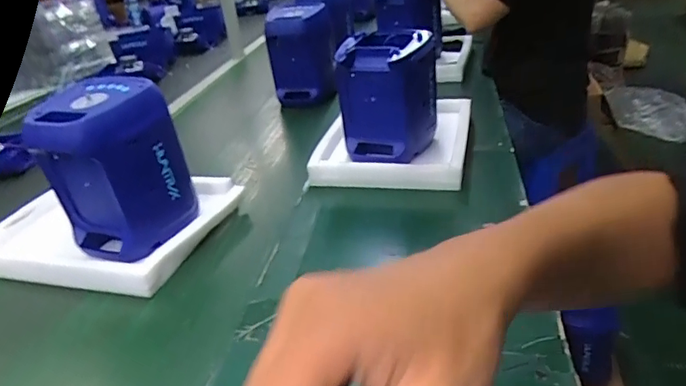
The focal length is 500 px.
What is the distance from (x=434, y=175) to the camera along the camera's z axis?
2.846 feet

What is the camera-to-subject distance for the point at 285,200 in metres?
1.040

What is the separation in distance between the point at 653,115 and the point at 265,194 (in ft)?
7.319

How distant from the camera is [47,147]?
71.7cm

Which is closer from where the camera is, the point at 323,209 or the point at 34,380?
the point at 34,380

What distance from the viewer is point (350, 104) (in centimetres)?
97.5

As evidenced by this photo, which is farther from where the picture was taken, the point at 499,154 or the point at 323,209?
the point at 499,154

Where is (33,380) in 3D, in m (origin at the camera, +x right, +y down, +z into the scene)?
(-0.407, 0.247, 0.659)

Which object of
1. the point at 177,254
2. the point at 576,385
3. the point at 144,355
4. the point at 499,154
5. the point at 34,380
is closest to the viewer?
the point at 576,385

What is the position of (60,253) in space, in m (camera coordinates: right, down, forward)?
(-0.447, 0.096, 0.794)

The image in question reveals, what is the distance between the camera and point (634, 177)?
371 millimetres

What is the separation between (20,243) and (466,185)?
0.760 metres

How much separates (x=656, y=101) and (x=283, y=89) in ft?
6.612

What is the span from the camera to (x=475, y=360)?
188 mm

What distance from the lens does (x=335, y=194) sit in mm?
935

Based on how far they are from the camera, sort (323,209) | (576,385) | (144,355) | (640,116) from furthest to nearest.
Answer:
(640,116)
(323,209)
(144,355)
(576,385)

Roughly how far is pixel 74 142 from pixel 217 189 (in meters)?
0.314

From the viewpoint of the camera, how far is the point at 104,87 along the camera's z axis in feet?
2.626

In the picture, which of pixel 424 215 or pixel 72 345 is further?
pixel 424 215

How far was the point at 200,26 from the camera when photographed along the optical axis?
2584 millimetres

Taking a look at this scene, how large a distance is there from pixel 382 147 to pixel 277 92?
2.138 ft

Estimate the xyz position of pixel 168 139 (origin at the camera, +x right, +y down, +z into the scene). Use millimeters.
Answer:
(-277, -85, 794)

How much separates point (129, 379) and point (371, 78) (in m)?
0.634
